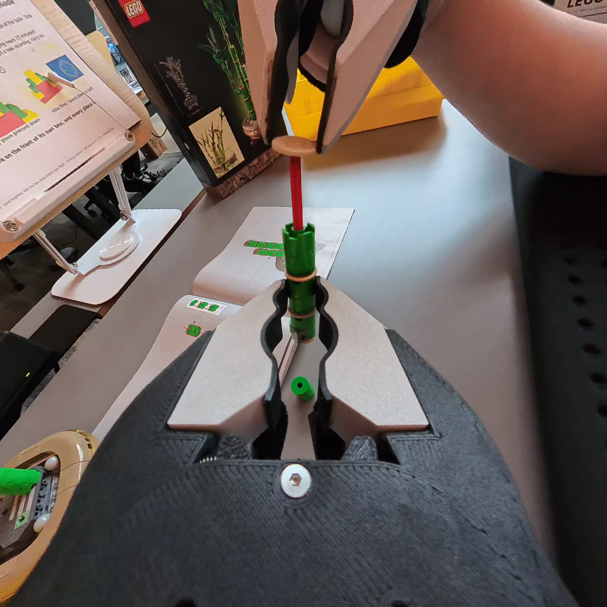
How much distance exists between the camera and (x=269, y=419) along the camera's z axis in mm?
75

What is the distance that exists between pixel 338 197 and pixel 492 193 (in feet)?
0.648

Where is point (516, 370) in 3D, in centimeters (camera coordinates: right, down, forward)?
(16.9, 5.3, 20.2)

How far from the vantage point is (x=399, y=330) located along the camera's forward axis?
24.5 cm

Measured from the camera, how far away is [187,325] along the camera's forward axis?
30.5cm

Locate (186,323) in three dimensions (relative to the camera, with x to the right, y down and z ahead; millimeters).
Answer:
(-140, 24, 306)

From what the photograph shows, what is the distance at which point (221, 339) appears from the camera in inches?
3.57

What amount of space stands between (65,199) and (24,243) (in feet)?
8.783

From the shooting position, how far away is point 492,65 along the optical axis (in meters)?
0.196

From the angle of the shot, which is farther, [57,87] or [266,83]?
[57,87]

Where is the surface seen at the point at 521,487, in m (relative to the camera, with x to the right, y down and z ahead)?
(0.141, 0.119, 0.164)

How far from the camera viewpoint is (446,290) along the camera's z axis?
257mm

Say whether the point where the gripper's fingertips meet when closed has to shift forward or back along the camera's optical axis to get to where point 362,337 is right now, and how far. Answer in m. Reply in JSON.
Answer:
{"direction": "back", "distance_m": 0.062}

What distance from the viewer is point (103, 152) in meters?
0.336

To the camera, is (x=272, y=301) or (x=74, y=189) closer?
(x=272, y=301)

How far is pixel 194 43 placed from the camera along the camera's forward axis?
34.8cm

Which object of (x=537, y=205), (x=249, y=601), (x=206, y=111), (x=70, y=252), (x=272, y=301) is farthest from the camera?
(x=70, y=252)

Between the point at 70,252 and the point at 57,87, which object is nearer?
the point at 57,87

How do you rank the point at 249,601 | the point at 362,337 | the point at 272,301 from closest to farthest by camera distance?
the point at 249,601
the point at 362,337
the point at 272,301

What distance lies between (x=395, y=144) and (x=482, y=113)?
23.9 centimetres

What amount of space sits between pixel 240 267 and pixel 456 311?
10.28 inches

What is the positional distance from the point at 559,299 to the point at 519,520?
0.231 m

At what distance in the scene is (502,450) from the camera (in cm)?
17.7

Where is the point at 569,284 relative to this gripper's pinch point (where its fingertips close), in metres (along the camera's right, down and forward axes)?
(0.218, -0.001, 0.055)

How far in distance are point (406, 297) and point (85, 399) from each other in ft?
1.237

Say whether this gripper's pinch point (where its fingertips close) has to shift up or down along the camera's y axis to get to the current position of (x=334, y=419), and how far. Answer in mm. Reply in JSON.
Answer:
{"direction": "down", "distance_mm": 47}

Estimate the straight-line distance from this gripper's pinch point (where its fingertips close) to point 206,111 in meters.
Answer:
0.400
